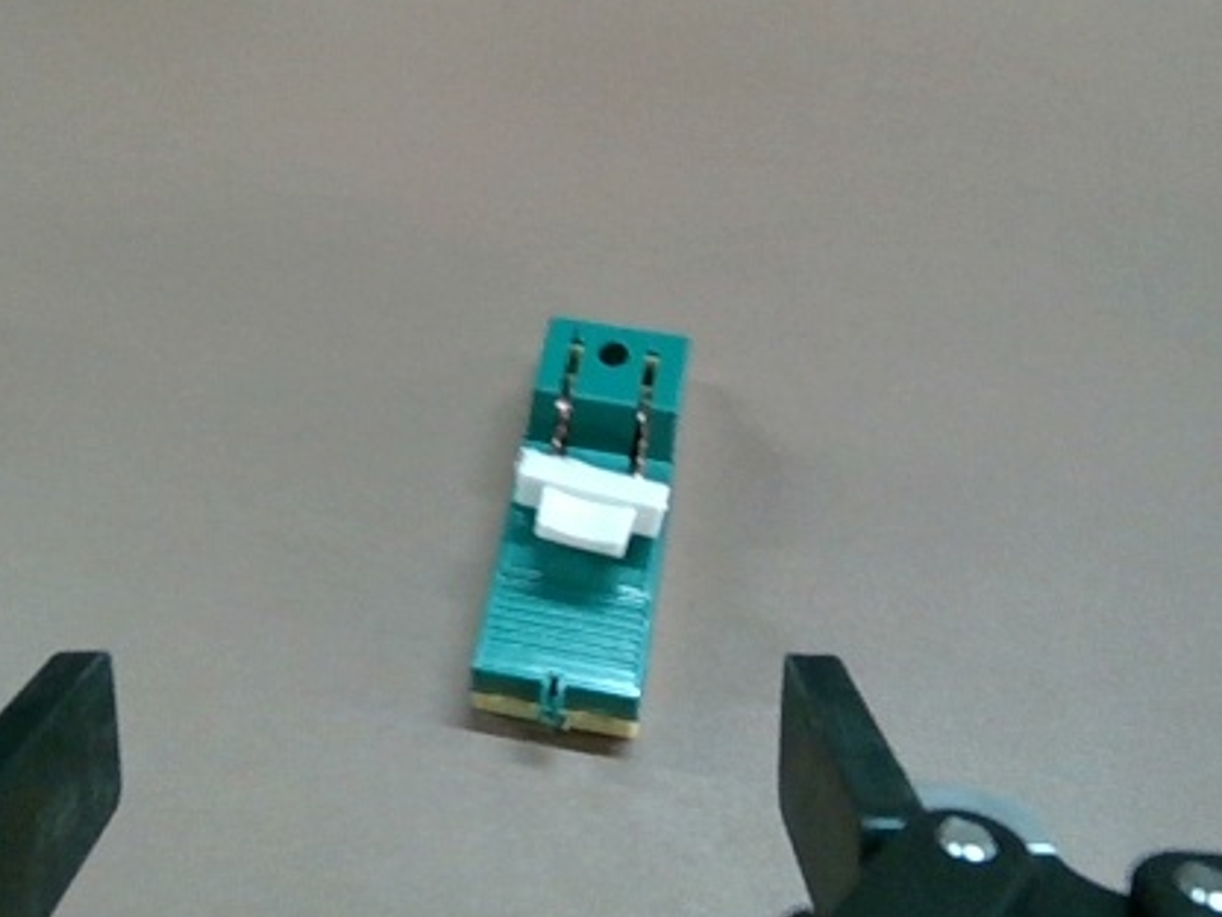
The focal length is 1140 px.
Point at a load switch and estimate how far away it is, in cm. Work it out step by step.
Pixel: (588, 524)
Edges: (549, 727), (618, 327)
Apparent size = √((618 − 549)² + (727 − 327)²) = 406 px
Physical size ≈ 10.8 cm
Distance from the camera = focal length × physical size / apparent size = 1140 × 10.8 / 406 = 30.3 cm
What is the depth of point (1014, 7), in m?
0.50
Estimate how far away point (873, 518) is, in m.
0.34
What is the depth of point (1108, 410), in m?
0.36
